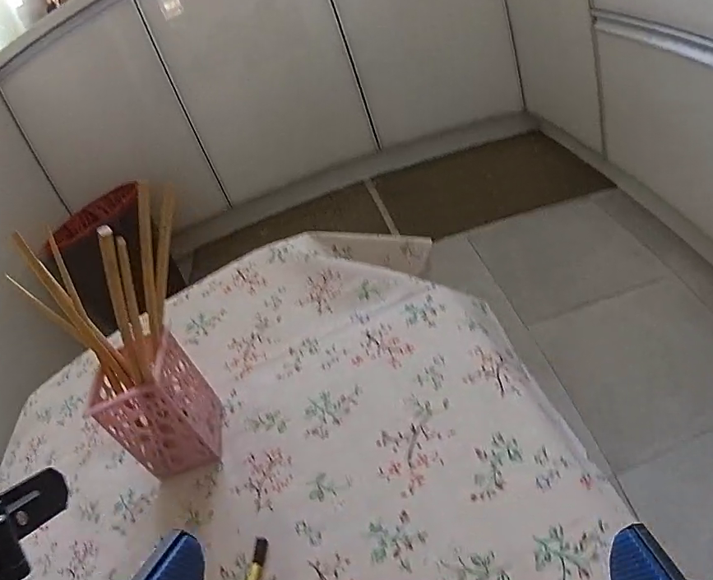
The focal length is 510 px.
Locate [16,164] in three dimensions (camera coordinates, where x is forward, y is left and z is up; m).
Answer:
(0.993, 0.809, 0.344)

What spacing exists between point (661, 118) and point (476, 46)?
0.580 m

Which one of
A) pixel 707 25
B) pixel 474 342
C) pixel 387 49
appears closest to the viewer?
pixel 474 342

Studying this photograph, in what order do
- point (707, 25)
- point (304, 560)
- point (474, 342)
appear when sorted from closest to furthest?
1. point (304, 560)
2. point (474, 342)
3. point (707, 25)

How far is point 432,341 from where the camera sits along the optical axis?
0.422 meters

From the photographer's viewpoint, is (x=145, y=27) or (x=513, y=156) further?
(x=513, y=156)

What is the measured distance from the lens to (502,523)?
27.7 centimetres

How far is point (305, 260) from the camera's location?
56.2cm

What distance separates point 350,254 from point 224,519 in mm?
377

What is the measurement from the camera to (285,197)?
1.316m

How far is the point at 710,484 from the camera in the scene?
1.512ft

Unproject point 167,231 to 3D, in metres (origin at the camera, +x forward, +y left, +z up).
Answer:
(0.380, 0.148, 0.050)

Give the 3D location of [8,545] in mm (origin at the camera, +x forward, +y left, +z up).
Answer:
(111, 108, -68)

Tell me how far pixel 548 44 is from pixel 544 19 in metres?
0.061

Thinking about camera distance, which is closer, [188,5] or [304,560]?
[304,560]

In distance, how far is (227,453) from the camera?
0.399m

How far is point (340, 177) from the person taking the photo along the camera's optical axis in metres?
1.316

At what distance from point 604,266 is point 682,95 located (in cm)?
33.7

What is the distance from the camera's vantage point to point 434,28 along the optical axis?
3.602ft

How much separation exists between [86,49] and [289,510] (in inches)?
44.74

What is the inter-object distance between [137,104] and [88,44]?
0.683ft

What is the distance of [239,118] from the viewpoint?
3.798 ft

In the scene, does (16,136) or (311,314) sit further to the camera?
(16,136)
